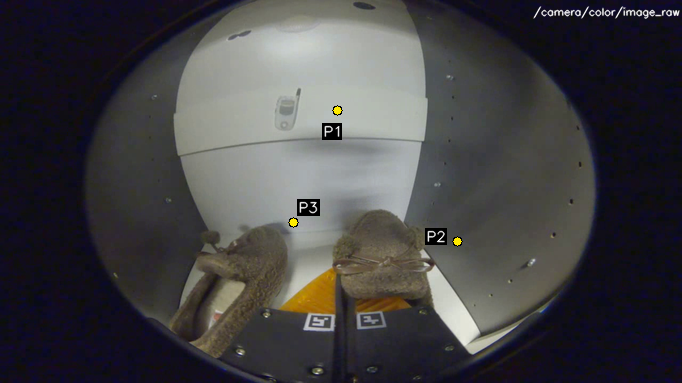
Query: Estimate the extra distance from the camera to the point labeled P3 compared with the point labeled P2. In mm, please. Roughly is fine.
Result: The depth gap between the point labeled P2 and the farther point labeled P3 is 93 millimeters.
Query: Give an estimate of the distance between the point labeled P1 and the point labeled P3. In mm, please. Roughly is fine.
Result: Straight-line distance, the point labeled P1 to the point labeled P3: 198 millimeters.
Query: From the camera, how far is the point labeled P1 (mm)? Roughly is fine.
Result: The point labeled P1 sits 185 millimeters from the camera.
